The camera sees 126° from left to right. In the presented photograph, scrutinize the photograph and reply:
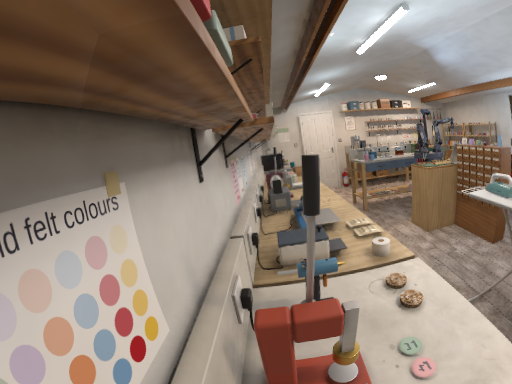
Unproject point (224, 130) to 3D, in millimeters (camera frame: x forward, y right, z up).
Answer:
(719, -100, 196)

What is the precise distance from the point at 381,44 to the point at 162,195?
10.404ft

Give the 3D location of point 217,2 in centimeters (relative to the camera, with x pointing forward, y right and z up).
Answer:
(66.1, -14.5, 71.2)

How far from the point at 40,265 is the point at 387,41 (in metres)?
3.29

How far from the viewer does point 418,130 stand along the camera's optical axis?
2702mm

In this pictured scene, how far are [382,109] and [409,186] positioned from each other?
272.3cm

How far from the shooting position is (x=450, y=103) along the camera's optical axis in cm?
502.3

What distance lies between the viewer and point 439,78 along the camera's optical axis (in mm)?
3491

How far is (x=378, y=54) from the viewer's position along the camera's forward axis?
8.676ft

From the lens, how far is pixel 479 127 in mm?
4038

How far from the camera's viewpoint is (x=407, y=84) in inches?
174.82

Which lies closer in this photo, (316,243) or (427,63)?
(316,243)

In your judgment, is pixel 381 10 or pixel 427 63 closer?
pixel 381 10

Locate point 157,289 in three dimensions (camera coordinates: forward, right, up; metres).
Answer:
(0.271, -0.131, -0.129)

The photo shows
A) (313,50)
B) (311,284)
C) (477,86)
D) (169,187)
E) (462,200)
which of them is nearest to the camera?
(311,284)

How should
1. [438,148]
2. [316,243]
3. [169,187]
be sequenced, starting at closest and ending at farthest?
[169,187] → [316,243] → [438,148]

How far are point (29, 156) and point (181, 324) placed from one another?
311mm

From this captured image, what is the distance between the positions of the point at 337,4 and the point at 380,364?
5.758ft

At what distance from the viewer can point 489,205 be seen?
1719mm

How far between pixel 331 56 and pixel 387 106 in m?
3.88

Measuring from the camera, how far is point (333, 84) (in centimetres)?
439.2

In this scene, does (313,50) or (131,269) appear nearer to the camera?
(131,269)

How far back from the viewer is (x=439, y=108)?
5.42m
